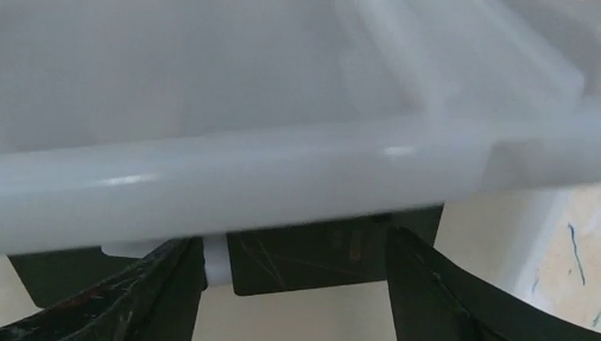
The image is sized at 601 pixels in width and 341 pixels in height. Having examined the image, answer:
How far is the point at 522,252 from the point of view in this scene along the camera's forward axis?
0.20 meters

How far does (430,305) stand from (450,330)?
1.3 cm

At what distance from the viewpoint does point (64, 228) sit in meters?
0.08

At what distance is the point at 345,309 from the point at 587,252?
0.10 metres

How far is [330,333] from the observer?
0.19 m

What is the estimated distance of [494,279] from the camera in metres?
0.19

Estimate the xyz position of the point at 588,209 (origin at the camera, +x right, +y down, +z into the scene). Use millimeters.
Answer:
(113, 15, 198)

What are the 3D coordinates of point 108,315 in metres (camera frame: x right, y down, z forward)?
(-0.032, 0.024, 0.085)

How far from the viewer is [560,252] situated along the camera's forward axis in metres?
0.20

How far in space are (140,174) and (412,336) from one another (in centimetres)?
7.3

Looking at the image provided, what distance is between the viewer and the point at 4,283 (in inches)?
6.87

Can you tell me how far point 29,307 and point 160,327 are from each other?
0.10 meters

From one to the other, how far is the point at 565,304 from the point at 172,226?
0.17 m

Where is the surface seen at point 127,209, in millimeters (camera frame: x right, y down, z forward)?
(-26, 6, 77)

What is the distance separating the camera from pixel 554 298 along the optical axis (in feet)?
0.64

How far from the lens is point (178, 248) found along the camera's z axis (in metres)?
0.13

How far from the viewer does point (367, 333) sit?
18.8 cm
